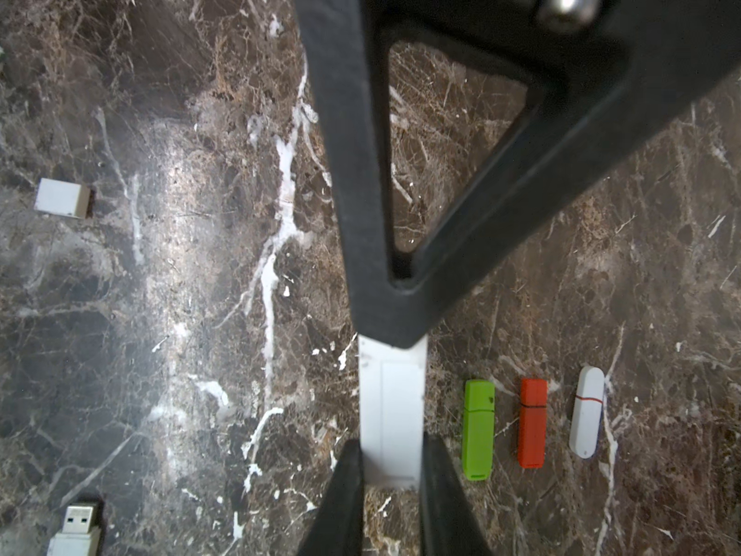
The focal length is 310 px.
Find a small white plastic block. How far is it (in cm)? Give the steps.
Location: (62, 198)
Edge pixels: (59, 215), (65, 182)
Size in pixels = sqrt((65 - 59)**2 + (215 - 182)**2) = 34 px
True size ~ 1.7 cm
Distance from the camera = focal length * true size / size in pixels = 310 * 1.7 / 34 = 15.5 cm
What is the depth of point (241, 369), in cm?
18.3
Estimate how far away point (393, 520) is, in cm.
19.9
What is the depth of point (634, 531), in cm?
23.8
